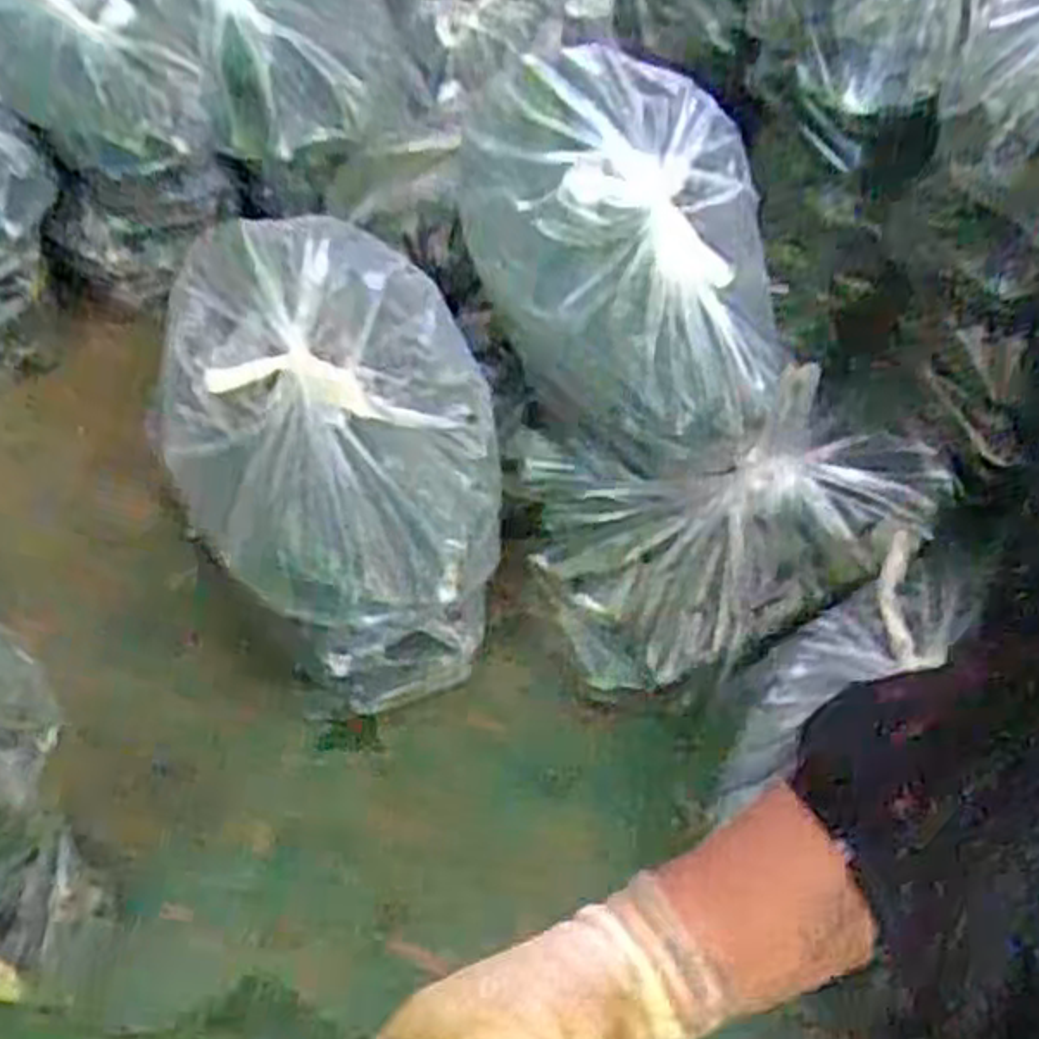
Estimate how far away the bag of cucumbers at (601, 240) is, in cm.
87.7
